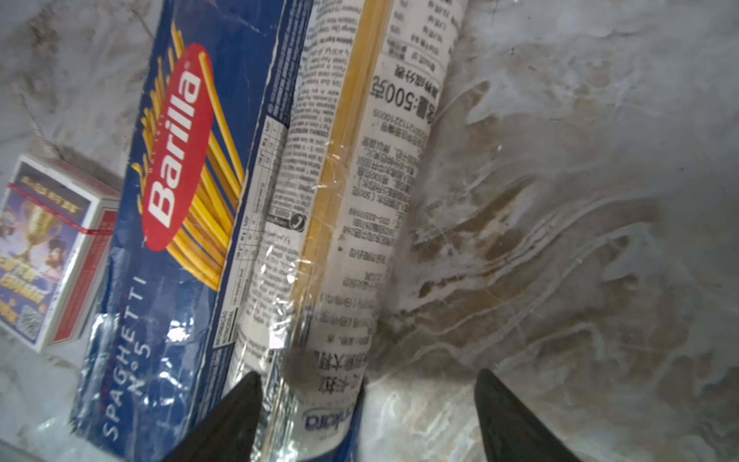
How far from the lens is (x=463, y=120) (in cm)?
13.5

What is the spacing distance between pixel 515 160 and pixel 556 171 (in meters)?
0.02

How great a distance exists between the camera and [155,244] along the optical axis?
0.12 meters

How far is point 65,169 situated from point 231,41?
5.25 inches

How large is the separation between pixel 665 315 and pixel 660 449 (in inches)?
2.21

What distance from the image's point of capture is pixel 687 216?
0.12m

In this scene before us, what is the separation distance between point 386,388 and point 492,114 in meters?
0.14

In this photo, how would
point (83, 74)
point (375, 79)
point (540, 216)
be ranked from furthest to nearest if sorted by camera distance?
point (83, 74) → point (540, 216) → point (375, 79)

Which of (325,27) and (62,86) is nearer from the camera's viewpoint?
(325,27)

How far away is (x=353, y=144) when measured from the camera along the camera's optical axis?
4.26 inches

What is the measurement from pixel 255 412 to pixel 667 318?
6.92 inches

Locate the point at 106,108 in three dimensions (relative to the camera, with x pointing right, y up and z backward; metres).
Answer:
(-0.163, 0.071, -0.166)

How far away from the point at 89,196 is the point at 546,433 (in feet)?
0.72

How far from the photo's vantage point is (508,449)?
0.07 m

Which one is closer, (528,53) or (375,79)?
(375,79)

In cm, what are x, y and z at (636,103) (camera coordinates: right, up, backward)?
(12.3, 5.5, -12.4)

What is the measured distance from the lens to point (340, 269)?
10.9 centimetres

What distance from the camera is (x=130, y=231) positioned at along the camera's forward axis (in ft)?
0.40

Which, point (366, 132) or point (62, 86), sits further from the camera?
point (62, 86)

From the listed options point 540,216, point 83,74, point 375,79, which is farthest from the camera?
point 83,74

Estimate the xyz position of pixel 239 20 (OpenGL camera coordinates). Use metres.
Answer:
(-0.054, 0.082, -0.112)

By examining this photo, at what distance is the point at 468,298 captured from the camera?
0.13 metres

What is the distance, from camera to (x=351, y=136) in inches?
4.26
